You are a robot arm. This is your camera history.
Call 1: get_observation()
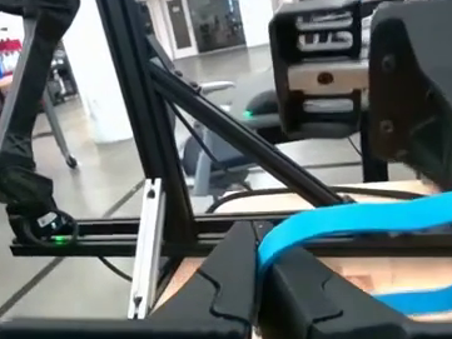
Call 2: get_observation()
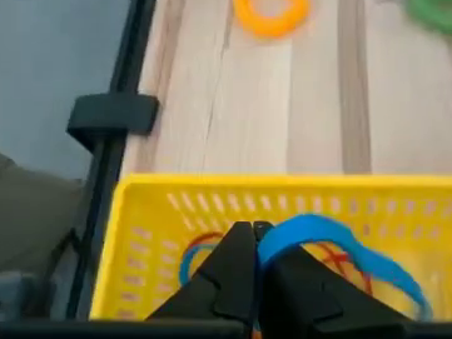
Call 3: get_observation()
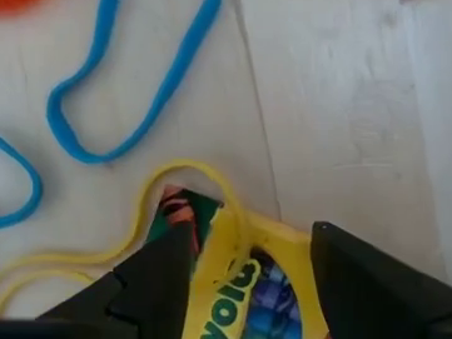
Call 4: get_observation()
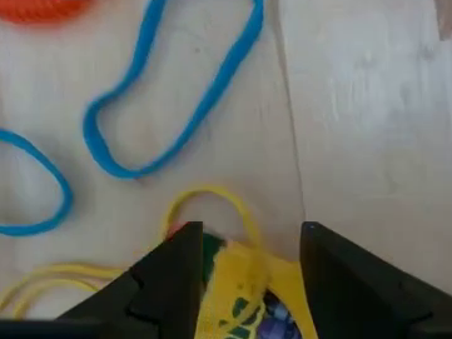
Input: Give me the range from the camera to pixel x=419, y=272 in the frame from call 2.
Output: around 0.6 feet
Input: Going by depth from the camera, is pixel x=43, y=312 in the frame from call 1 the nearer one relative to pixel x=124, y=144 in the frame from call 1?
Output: yes
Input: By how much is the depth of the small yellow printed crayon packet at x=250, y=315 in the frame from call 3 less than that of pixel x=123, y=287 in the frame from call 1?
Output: 5.9 feet
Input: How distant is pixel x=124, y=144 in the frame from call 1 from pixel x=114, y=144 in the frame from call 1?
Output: around 0.5 feet
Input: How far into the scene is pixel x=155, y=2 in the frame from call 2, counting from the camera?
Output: around 1.0 feet
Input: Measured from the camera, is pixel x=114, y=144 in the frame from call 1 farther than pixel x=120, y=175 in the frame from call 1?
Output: yes
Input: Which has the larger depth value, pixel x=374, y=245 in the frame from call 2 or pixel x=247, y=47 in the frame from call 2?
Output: pixel x=247, y=47 in the frame from call 2
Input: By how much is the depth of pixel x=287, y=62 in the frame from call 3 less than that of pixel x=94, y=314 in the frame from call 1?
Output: 5.3 feet
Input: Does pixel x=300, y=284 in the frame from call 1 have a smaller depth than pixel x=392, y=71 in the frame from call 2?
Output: yes
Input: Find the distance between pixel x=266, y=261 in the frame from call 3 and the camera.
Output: around 0.4 feet
